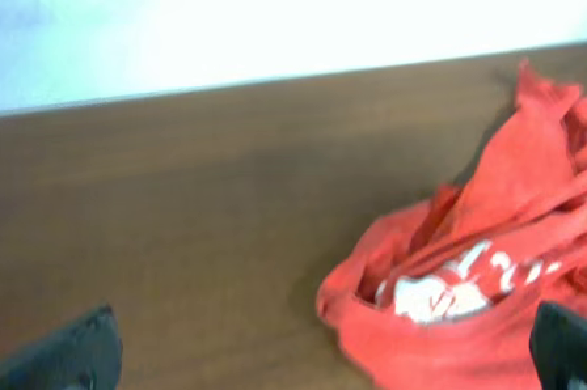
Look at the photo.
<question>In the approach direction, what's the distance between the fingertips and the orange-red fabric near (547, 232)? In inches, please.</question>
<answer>about 11.1 inches</answer>
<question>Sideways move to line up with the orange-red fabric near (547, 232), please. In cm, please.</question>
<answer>right: 21.7 centimeters</answer>
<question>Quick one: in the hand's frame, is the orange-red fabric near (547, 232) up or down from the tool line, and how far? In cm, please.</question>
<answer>down: 16.3 centimeters</answer>
